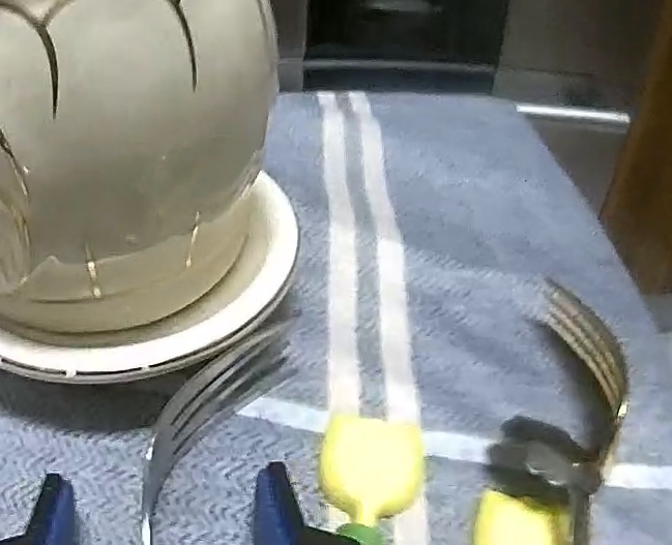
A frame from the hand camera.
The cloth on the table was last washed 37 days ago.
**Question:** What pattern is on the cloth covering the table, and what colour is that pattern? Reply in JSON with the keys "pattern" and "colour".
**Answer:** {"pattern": "stripes", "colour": "white"}

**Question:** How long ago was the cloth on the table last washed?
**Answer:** 37 days ago

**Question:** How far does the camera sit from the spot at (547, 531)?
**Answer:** 13.1 cm

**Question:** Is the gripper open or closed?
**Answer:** The gripper is open.

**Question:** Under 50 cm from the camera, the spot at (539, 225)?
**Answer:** Yep

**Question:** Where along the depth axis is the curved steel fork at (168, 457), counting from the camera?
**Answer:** 13.5 cm

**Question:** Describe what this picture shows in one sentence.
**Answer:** A pale, rounded pot sits on a saucer on a blue-grey cloth with white stripes, with two forks and some yellow objects nearby and the tips of a gripper at the bottom edge.

